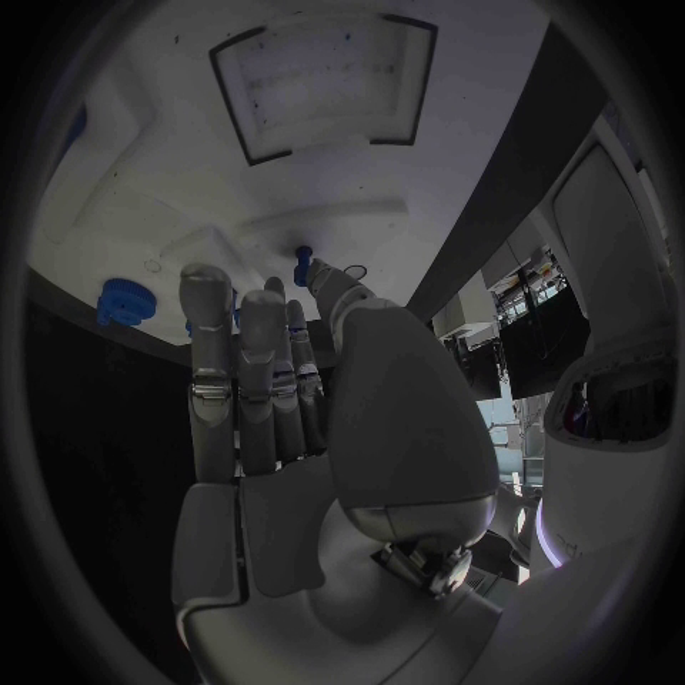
- Distance, the small peg at pixel (303, 259) to the spot at pixel (261, 167) in inches? No need to be exact. Just the number.
= 2
- checking depth order, the spot at pixel (366, 171) or the small peg at pixel (303, 259) nearer the camera?
= spot at pixel (366, 171)
- In this image, which is closer: the spot at pixel (273, 204) or the spot at pixel (261, 167)?
= spot at pixel (261, 167)
- How far is the spot at pixel (370, 210) from where the picture was taken in inches? No need to be exact. Just the number.
= 4
- Measured from the camera, is the spot at pixel (334, 169) farther than the spot at pixel (290, 280)? Yes or no?
= no
